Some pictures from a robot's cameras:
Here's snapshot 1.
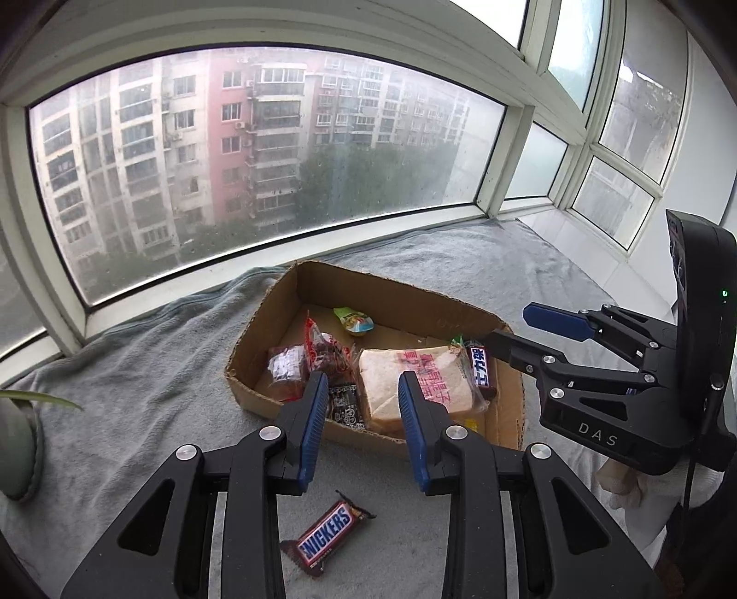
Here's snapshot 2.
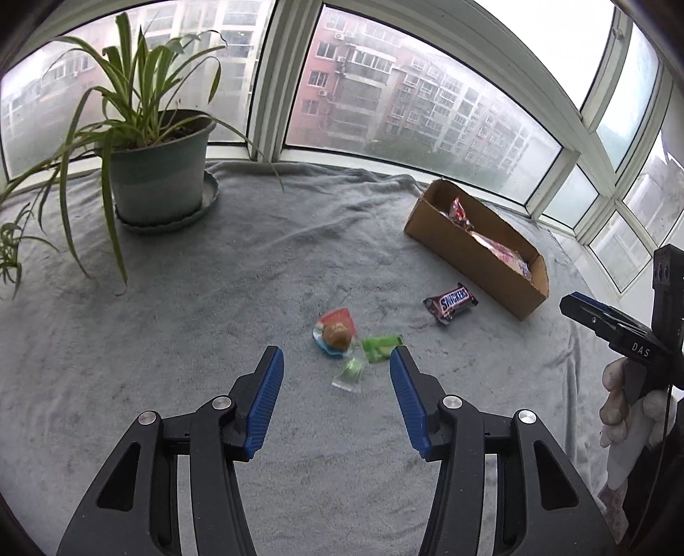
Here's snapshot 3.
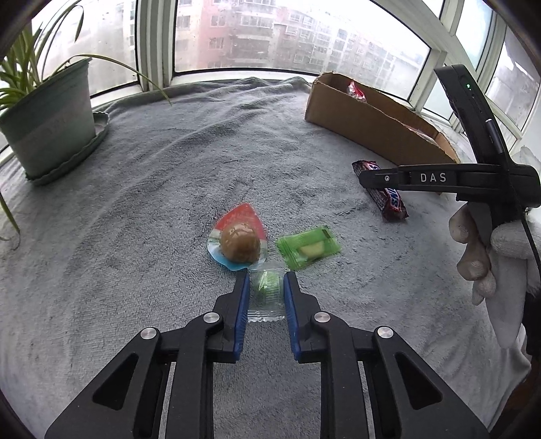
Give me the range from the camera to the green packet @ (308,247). Somewhere near 143 mm.
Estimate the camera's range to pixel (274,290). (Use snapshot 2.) Pixel (274,290) sits about 255 mm away.
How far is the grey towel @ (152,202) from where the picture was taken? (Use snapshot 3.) Roughly 148 mm from the viewpoint.
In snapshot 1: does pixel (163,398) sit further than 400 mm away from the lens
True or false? False
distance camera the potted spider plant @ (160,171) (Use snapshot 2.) Estimated at 200 mm.
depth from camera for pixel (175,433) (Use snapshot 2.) 59 mm.
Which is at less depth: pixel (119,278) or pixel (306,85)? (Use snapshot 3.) Pretty sure it's pixel (119,278).
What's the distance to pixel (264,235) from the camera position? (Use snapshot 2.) Looks like 299 mm.
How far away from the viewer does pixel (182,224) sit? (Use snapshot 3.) 142 mm or so.
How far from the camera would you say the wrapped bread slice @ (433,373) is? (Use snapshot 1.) Maybe 249 mm.
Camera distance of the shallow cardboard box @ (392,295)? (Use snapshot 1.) The depth is 317 mm.
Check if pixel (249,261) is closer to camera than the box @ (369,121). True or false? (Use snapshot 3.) True
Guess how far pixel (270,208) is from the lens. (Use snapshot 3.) Estimated at 163 mm.
